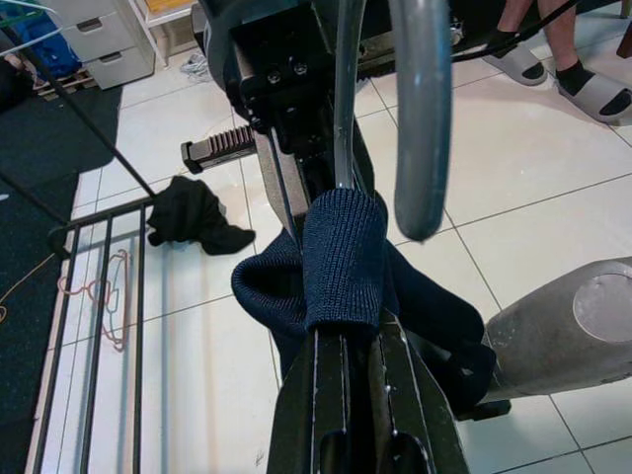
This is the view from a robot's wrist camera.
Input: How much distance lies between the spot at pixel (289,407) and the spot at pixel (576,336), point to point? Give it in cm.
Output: 31.1 cm
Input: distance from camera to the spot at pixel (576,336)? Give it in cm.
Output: 30.4 cm
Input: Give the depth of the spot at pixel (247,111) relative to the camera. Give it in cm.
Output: 14.6 cm
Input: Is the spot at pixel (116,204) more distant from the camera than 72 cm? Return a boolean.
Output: true
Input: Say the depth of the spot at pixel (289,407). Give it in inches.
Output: 2.8 in
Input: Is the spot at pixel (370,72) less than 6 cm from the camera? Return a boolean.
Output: false
